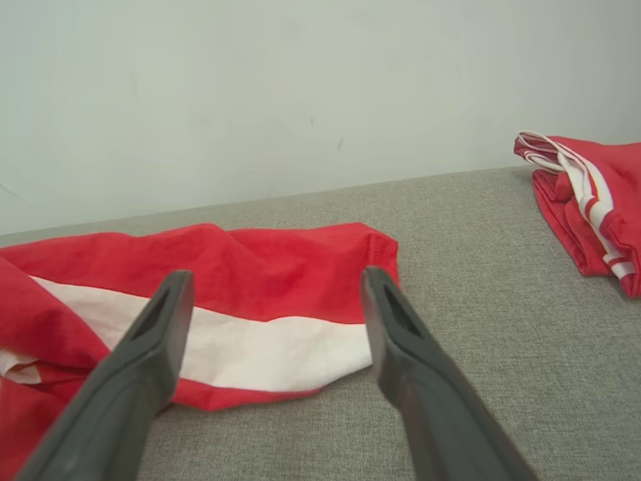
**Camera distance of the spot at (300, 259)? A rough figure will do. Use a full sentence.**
From the viewpoint of this photo, the spot at (300, 259) is 0.22 m away.

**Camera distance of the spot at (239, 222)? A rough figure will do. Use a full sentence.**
From the viewpoint of this photo, the spot at (239, 222) is 0.38 m away.

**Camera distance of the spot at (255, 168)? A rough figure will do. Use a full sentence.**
From the viewpoint of this photo, the spot at (255, 168) is 0.58 m away.

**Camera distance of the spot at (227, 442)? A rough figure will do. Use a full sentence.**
From the viewpoint of this photo, the spot at (227, 442) is 0.19 m away.

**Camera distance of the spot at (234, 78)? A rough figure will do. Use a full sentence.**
From the viewpoint of this photo, the spot at (234, 78) is 0.52 m away.

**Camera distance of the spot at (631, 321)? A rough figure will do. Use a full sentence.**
From the viewpoint of this photo, the spot at (631, 321) is 0.21 m away.

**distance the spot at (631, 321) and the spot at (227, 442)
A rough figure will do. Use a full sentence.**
A straight line from the spot at (631, 321) to the spot at (227, 442) would be 0.20 m long.

